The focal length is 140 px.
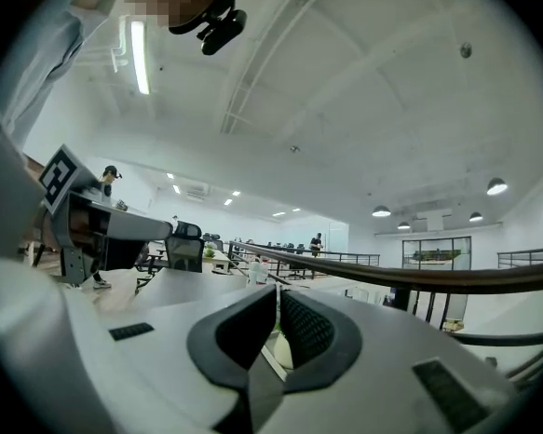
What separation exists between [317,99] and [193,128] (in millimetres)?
2687

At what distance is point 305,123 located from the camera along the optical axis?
262.9cm

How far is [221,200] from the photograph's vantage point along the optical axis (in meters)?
6.27

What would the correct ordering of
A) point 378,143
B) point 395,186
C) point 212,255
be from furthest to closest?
1. point 395,186
2. point 378,143
3. point 212,255

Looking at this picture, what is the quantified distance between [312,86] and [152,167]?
3.49 metres

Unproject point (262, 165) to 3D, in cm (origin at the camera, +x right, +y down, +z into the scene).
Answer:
(-23.4, -128.1, 336.5)

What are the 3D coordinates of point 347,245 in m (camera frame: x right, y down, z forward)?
(2.899, 1.090, 4.908)

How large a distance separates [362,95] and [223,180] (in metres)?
3.25

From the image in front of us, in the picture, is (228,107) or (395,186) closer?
(228,107)

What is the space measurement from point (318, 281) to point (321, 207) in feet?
7.64

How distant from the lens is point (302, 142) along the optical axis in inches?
126.68

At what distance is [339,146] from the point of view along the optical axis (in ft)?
10.08

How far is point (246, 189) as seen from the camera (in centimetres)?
328.0

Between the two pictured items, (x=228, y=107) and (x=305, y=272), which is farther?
(x=305, y=272)

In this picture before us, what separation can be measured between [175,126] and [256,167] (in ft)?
7.06

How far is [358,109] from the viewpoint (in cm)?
199.4

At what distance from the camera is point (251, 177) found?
3300mm

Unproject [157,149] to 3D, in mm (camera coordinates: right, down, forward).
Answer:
(-2468, -1451, 2405)

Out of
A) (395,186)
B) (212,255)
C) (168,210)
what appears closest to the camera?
(212,255)

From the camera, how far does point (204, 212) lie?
20.019 ft

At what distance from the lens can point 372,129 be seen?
2.33 metres

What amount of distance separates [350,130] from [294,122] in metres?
1.24

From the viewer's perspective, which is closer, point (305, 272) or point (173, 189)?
point (305, 272)
